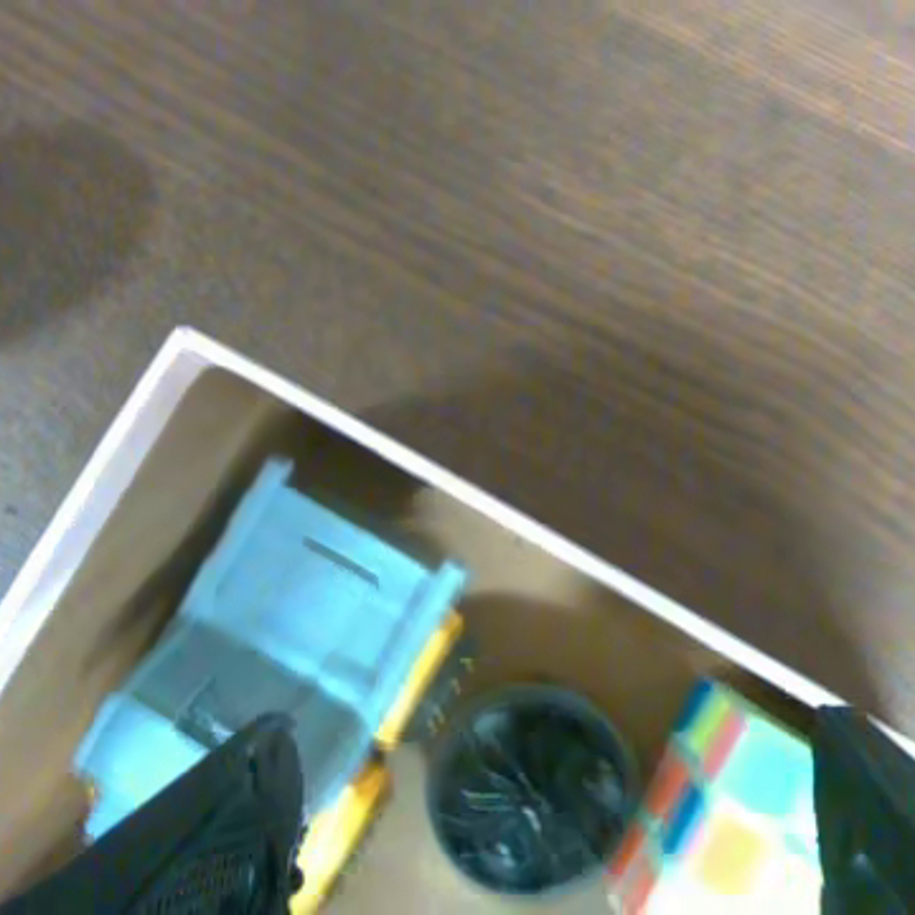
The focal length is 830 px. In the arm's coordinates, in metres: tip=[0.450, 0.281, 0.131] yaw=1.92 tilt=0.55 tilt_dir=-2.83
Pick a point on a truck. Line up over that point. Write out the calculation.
Truck: at (278, 646)
Going straight down, the gripper lands at: (524, 640)
Gap right in the image ≈ -0.050 m
Gap up in the image ≈ 0.004 m
Image right, in the arm's axes = (cos(yaw), sin(yaw)) = (cos(1.92), sin(1.92)) = (-0.342, 0.940)
Image up, in the arm's axes = (-sin(yaw), cos(yaw)) = (-0.940, -0.342)
Move = gap right × image right + gap up × image up = -0.050 × (-0.342, 0.940) + 0.004 × (-0.940, -0.342) = (0.013, -0.048) m
Goal = tip + move = (0.450, 0.281) + (0.013, -0.048) = (0.463, 0.233) m
Distance to move = √(0.013² + (-0.048)²) = 0.050 m
Already lined up (within 0.02 m)? 0.050 ≥ 0.02, so no
